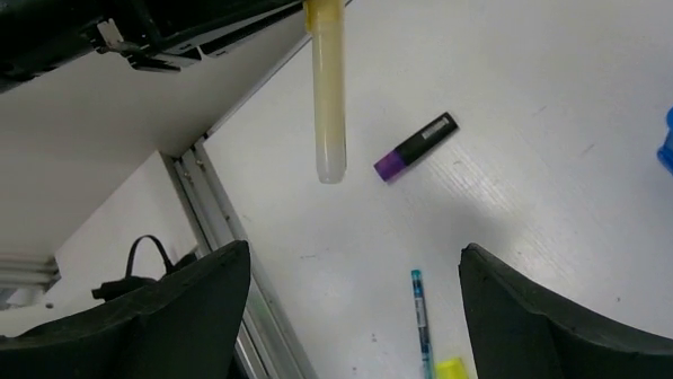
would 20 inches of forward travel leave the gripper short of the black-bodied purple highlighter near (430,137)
no

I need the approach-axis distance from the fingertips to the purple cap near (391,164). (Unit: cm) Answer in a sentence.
The remaining forward travel before the fingers are even with the purple cap near (391,164) is 27.4 centimeters.

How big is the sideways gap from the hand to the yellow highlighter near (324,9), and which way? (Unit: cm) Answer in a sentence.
The off-center distance of the yellow highlighter near (324,9) from the gripper centerline is 1.6 centimeters left.

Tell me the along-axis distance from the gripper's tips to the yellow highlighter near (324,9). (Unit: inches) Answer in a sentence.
Measured along the approach axis, the fingertips are short of the yellow highlighter near (324,9) by 4.4 inches.

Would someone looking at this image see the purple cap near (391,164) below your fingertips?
No.

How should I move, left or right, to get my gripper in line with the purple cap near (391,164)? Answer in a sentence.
With respect to the fingers, the purple cap near (391,164) is located on the right.

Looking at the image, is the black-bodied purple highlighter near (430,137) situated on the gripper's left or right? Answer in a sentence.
Relative to the gripper, the black-bodied purple highlighter near (430,137) is on the right.

